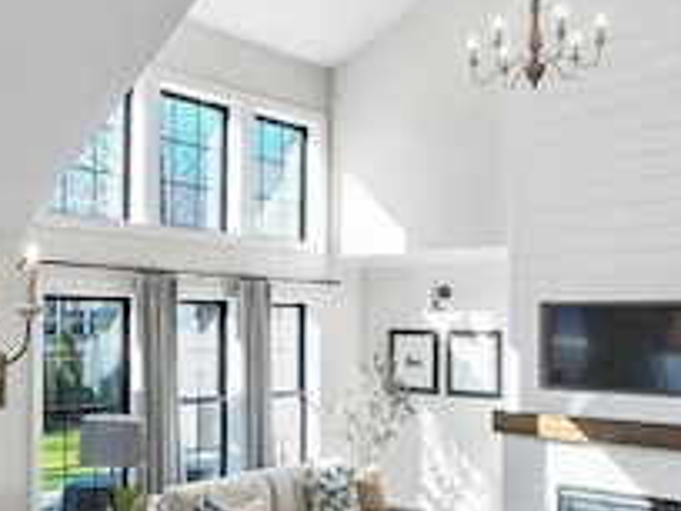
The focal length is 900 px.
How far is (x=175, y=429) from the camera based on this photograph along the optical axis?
6322 millimetres

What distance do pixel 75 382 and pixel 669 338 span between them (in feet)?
12.9

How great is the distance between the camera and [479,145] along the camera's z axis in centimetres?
762

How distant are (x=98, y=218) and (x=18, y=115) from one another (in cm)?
170

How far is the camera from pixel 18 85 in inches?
167

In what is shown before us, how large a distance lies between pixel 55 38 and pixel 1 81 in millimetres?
338

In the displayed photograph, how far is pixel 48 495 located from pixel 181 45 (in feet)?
11.5

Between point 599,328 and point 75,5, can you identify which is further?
point 599,328

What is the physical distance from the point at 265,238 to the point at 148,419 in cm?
202

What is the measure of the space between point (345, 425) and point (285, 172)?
228 centimetres

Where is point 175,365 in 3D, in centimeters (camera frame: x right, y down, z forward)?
(-121, 80, 641)

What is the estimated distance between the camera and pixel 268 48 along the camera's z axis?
776 cm

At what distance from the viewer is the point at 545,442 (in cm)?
698

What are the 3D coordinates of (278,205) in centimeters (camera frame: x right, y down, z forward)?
(-59, -42, 792)

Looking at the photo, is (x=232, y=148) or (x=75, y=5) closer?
(x=75, y=5)

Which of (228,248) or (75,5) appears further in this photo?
(228,248)

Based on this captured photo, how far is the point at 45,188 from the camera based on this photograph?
5.05m

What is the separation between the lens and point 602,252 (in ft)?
22.6

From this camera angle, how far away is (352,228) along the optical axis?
8145mm

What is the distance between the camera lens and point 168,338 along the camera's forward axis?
631 cm

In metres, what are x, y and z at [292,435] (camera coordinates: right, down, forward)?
(-0.47, 1.58, 7.93)
